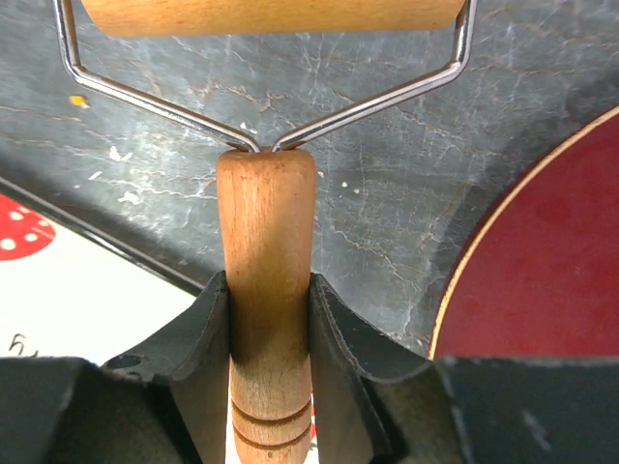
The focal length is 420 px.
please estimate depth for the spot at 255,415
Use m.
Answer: roughly 0.132 m
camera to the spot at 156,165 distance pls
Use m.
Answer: roughly 0.221 m
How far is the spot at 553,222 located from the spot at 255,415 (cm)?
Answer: roughly 17.9 cm
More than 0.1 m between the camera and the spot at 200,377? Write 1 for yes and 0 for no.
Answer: 0
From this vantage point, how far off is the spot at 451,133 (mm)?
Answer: roughly 215 mm
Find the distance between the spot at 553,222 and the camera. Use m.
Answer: roughly 0.223 m
